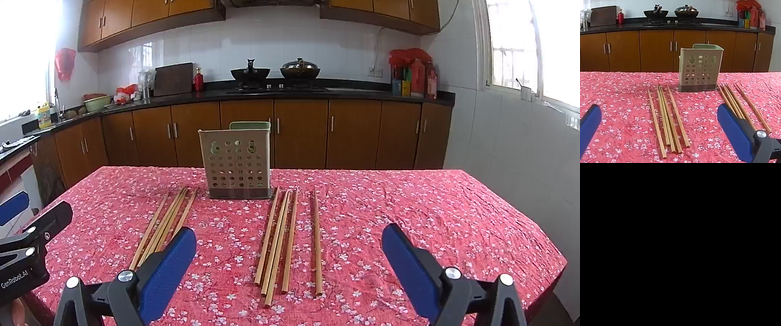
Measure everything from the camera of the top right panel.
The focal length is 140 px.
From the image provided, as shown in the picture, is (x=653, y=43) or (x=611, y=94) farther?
(x=653, y=43)

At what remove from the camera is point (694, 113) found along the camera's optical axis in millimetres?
335

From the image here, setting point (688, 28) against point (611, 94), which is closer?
point (611, 94)

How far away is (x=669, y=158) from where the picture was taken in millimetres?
217

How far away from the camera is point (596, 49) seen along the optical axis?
129.7 cm

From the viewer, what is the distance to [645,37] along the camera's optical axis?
1.351 m

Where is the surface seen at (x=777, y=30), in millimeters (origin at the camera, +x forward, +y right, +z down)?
(1525, 1414, -654)

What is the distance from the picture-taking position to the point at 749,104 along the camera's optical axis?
1.221 ft

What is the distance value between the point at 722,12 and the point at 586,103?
2.132 meters

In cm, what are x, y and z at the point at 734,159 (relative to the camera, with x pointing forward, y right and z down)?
(21.4, 10.3, 14.4)

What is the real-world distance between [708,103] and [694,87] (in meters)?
0.079

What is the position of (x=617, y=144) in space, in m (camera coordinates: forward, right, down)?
(0.224, -0.113, 0.124)

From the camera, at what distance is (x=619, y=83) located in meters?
0.451

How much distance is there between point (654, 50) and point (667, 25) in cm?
30.8

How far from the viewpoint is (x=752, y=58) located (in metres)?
1.693

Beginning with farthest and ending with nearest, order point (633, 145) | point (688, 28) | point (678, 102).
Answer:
point (688, 28) > point (678, 102) > point (633, 145)

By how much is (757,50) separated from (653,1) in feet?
5.140

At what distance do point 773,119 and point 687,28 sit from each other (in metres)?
1.279

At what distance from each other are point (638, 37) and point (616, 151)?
1305 mm

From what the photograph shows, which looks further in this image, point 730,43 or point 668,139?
point 730,43

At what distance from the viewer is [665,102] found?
36.6 cm

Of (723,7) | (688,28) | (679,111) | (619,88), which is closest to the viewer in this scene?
(679,111)

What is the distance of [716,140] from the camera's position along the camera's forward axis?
25.9 cm
